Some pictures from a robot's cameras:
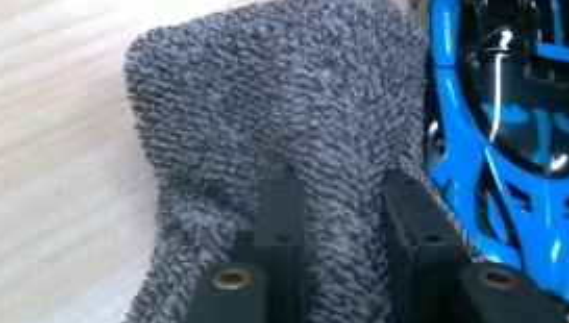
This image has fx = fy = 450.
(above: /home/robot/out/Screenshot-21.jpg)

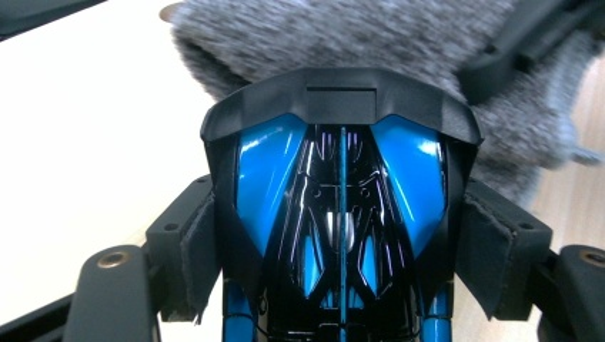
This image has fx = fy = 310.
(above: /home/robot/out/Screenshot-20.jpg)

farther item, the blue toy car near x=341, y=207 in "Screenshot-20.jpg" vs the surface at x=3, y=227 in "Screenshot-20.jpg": the surface at x=3, y=227 in "Screenshot-20.jpg"
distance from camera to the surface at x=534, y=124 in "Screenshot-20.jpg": 3.8 in
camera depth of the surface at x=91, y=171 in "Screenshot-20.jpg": 8.5 in
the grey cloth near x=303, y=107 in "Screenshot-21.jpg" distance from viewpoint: 3.5 in
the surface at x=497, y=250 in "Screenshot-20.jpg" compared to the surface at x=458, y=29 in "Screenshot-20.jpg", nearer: the surface at x=497, y=250 in "Screenshot-20.jpg"
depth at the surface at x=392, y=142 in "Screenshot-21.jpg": 3.7 in
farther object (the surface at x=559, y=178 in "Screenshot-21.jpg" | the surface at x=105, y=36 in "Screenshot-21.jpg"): the surface at x=105, y=36 in "Screenshot-21.jpg"
